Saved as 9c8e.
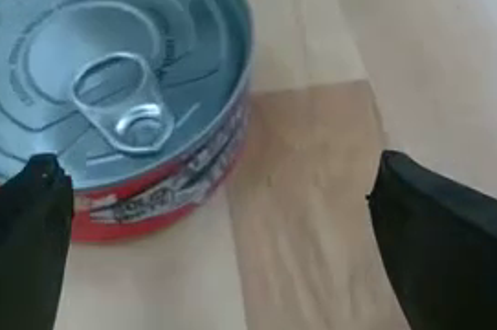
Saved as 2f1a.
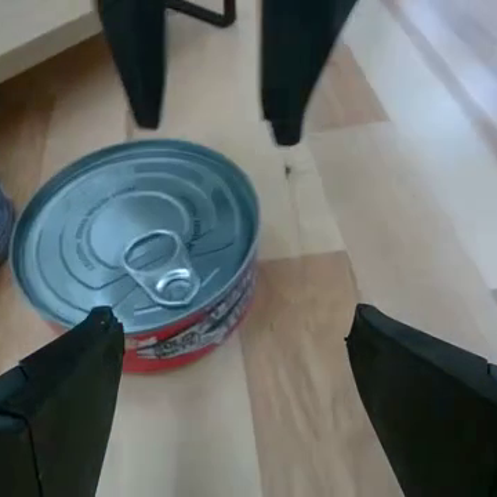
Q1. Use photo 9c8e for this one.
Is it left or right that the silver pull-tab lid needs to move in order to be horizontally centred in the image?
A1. right

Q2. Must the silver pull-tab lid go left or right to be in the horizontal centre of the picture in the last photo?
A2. right

